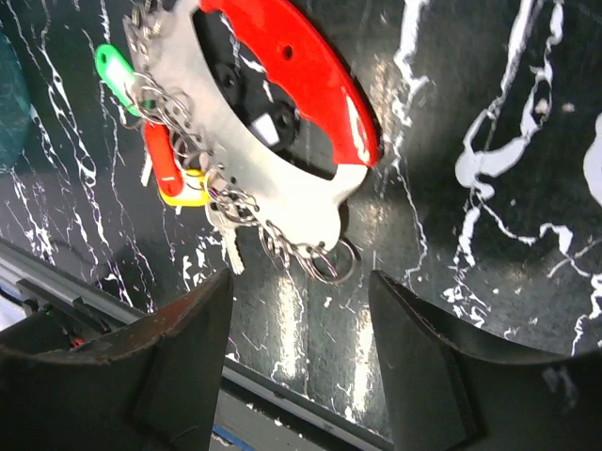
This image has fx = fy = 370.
From the end effector fingertips to the green-tagged key at <116, 70> it is eighteen centimetres.
The glossy red plastic grip at <297, 60> sits fifteen centimetres from the camera.
To line up with the silver key at <227, 227>, the gripper must shift left.
Seen from the camera, the silver key at <227, 227> lies at a depth of twenty-three centimetres.
